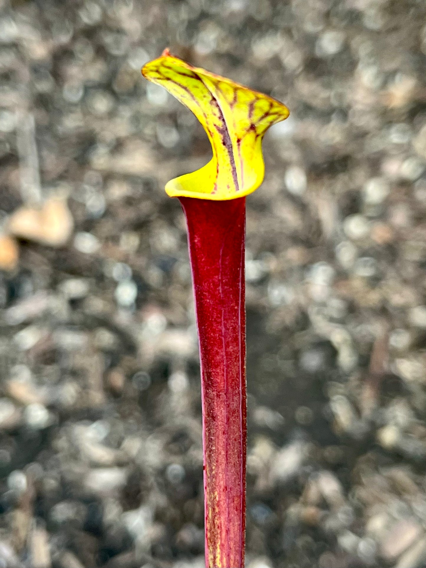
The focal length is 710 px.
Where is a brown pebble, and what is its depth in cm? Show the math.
Location: (43, 222)
Endpoints: (7, 224), (73, 222)
Size in pixels = √((73 - 7)² + (224 - 222)²) = 66 px
Physical size ≈ 4.8 cm
Depth = focal length × physical size / size in pixels = 710 × 4.8 / 66 = 51.6 cm
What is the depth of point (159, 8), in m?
0.513
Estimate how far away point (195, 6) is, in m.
0.512
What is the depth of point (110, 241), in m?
0.525
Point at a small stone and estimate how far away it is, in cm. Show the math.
Location: (288, 461)
Endpoints: (272, 482), (302, 442)
Size in pixels = √((302 - 272)² + (482 - 442)²) = 50 px
Physical size ≈ 3.3 cm
Depth = focal length × physical size / size in pixels = 710 × 3.3 / 50 = 46.9 cm
